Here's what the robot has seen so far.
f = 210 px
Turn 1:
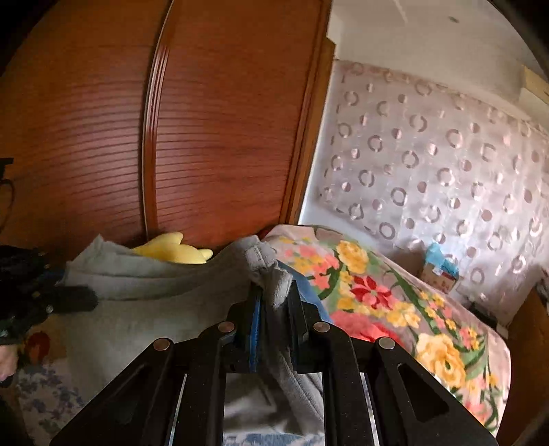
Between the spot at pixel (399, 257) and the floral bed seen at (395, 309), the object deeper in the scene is the spot at pixel (399, 257).
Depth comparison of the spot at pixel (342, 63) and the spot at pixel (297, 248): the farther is the spot at pixel (342, 63).
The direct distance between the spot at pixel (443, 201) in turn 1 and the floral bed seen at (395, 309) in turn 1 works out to 1133 mm.
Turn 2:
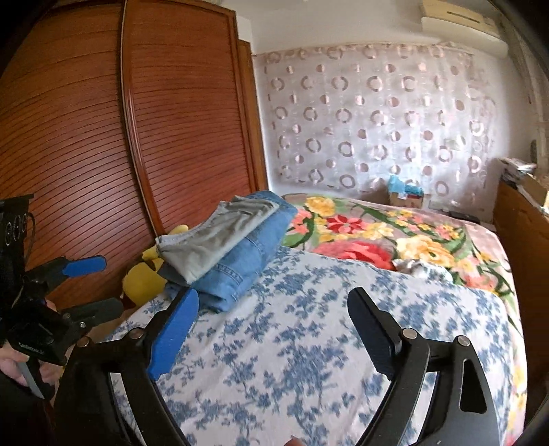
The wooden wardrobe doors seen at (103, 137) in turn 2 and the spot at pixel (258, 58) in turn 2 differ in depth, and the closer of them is the wooden wardrobe doors seen at (103, 137) in turn 2.
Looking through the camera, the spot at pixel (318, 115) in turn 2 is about 1745 mm away.
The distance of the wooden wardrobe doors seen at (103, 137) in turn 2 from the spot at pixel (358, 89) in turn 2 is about 1894 mm.
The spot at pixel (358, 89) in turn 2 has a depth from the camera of 1428 mm.
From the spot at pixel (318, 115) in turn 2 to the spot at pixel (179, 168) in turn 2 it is 1495 mm.
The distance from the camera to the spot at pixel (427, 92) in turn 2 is 1098 mm.
